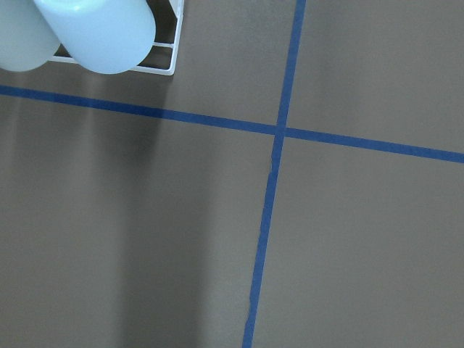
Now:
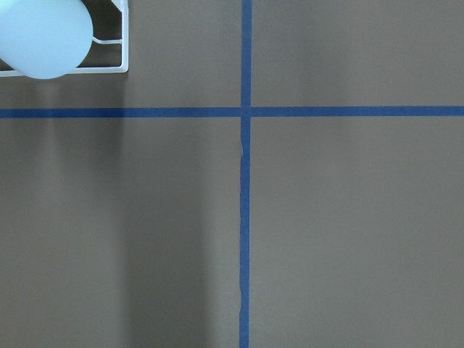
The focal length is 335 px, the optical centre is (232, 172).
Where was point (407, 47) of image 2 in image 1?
[441, 93]
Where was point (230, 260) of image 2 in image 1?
[244, 270]
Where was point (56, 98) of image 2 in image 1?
[100, 90]
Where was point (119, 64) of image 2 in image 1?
[168, 68]
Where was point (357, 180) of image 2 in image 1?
[376, 211]
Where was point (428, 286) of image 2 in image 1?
[428, 322]
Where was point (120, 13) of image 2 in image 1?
[176, 19]
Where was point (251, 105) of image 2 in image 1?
[287, 125]
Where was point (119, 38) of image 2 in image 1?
[172, 42]
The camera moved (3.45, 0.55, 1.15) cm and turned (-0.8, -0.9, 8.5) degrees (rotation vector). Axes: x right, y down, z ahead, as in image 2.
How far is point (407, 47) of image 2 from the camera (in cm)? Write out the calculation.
Match in image 1: (441, 93)
Lens distortion: small
Corrected for the turn = (441, 93) rotated by (0.8, 0.9, -8.5) degrees = (435, 56)
Disparity in x = 435 − 407 = 28 px
Pixels from centre = 435 − 232 = 203 px
Depth = (focal length × move right − pixels from centre × move ahead) / disparity = (335 × 3.45 − 203 × 1.15) / 28 = (1155.75 − 233.45) / 28 = 922.3 / 28 = 32.9 cm
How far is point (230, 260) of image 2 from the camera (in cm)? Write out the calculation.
Match in image 1: (244, 270)
Lens distortion: small
Corrected for the turn = (244, 270) rotated by (0.8, 0.9, -8.5) degrees = (263, 262)
Disparity in x = 263 − 230 = 33 px
Pixels from centre = 263 − 232 = 31 px
Depth = (focal length × move right − pixels from centre × move ahead) / disparity = (335 × 3.45 − 31 × 1.15) / 33 = (1155.75 − 35.65) / 33 = 1120.1 / 33 = 33.9 cm
